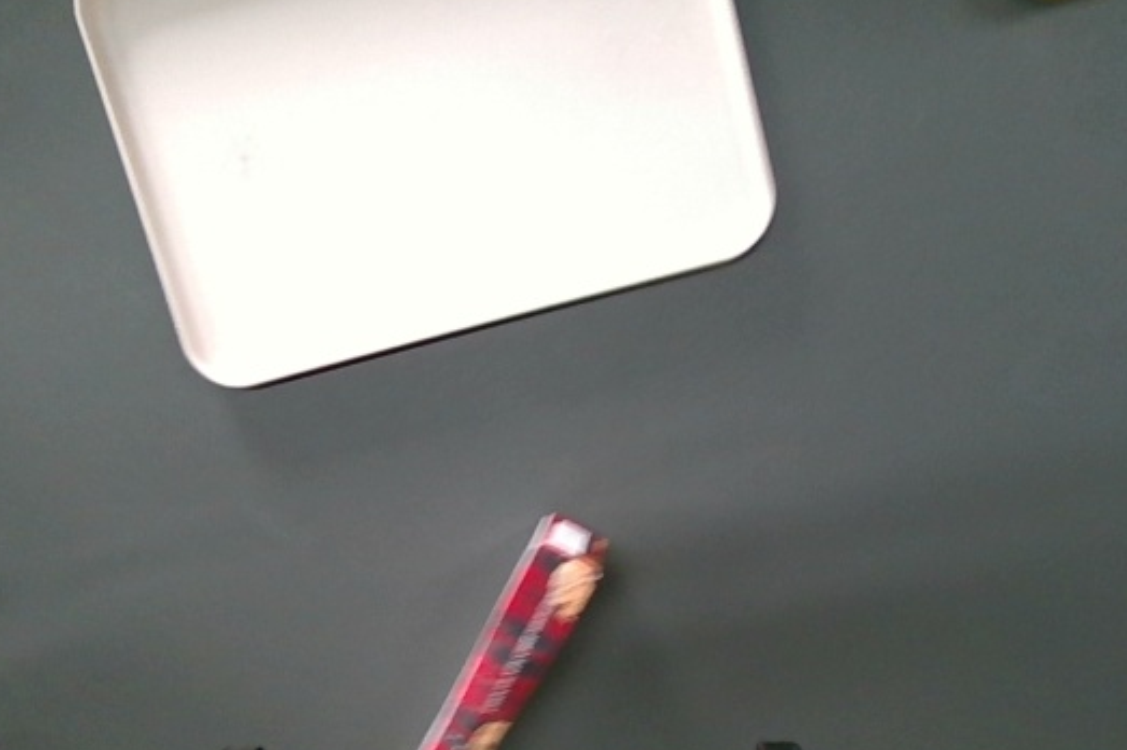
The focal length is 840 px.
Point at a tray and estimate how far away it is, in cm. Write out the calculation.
Position in the image: (419, 143)
Opposite edges: (130, 182), (736, 21)
Apparent size = √((736 - 130)² + (182 - 21)²) = 627 px
Physical size ≈ 38.4 cm
Distance = focal length · physical size / apparent size = 840 · 38.4 / 627 = 51.4 cm
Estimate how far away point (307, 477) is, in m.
0.557
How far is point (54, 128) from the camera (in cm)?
52.3
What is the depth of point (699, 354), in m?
0.537
